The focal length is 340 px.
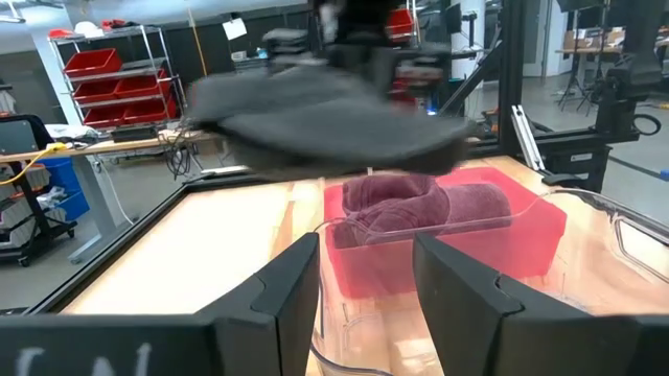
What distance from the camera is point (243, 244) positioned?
0.537 meters

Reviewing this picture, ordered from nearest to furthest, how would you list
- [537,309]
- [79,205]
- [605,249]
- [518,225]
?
[537,309] < [518,225] < [605,249] < [79,205]

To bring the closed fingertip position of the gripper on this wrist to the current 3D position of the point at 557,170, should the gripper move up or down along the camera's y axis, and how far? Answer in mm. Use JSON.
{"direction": "up", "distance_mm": 68}

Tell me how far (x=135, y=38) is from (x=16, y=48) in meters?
1.329

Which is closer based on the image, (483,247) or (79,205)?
(483,247)

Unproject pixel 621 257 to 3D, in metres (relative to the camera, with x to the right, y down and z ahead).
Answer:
(0.342, 0.080, 0.403)

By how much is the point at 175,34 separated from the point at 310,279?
13.178 ft

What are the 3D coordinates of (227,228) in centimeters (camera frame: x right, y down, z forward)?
(-19.7, 6.7, 60.5)

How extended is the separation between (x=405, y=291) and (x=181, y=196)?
2.024ft

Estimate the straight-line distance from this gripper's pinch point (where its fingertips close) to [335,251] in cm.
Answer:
25.1

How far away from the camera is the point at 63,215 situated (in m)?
3.049

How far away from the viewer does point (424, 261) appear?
0.092 metres

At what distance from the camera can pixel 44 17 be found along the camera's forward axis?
3.333 metres

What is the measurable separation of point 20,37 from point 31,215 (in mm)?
1939

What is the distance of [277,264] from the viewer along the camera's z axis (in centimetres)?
8.2

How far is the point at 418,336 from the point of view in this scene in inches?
12.73

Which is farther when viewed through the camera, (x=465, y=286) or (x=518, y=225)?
(x=518, y=225)

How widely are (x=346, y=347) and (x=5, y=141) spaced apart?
3.005 meters

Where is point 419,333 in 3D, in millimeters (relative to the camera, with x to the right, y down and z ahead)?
(80, 138, 326)

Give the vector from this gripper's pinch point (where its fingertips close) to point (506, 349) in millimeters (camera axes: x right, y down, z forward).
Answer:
(19, 8, -52)

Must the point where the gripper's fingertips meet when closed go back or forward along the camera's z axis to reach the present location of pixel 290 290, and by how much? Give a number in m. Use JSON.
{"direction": "back", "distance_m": 0.041}

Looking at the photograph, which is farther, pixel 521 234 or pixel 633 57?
pixel 633 57

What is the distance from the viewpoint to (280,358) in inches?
2.44

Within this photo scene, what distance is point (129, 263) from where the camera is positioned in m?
0.524

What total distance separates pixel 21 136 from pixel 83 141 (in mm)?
437

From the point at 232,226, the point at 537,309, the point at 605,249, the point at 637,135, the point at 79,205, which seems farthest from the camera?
the point at 79,205

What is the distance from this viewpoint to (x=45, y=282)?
226.4 centimetres
